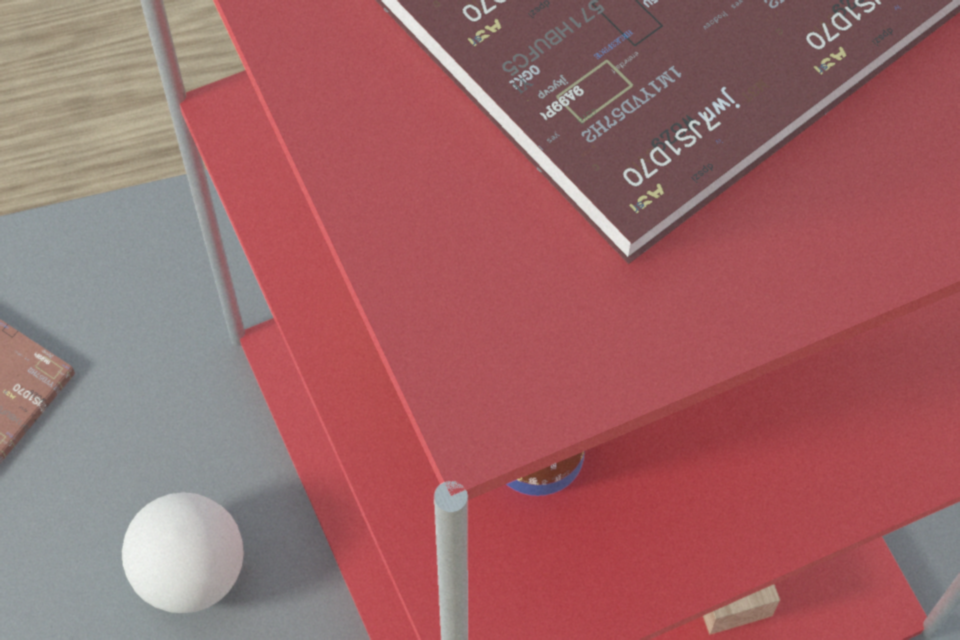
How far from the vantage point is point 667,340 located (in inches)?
25.29

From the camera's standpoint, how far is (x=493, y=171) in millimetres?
668

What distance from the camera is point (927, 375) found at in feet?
3.131

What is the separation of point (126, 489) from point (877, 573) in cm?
46.6

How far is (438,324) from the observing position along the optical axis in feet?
2.114

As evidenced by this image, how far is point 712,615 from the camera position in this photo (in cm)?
117.6

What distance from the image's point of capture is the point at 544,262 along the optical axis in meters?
0.654

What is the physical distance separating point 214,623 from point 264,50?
0.599m

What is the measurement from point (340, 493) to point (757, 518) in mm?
379

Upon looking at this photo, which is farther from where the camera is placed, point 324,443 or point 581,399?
point 324,443

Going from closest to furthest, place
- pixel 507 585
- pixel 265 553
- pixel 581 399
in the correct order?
pixel 581 399, pixel 507 585, pixel 265 553

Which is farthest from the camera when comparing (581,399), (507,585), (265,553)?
(265,553)

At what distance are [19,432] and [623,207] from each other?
0.704 meters

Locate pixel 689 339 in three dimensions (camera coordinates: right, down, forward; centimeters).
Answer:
(6.7, 0.6, 64.2)

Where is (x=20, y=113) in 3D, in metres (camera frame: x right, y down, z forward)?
(-0.534, -0.240, 2.324)

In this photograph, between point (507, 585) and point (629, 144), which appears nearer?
point (629, 144)

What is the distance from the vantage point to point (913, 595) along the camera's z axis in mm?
1210

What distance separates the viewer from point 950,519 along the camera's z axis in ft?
4.073

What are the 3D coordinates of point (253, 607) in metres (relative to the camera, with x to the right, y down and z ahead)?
(-0.138, 0.175, 1.216)

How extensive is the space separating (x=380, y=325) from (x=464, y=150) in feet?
0.230

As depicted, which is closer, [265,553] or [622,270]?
[622,270]

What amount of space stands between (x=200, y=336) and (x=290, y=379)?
0.231ft

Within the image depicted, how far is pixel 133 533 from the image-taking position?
117.3cm
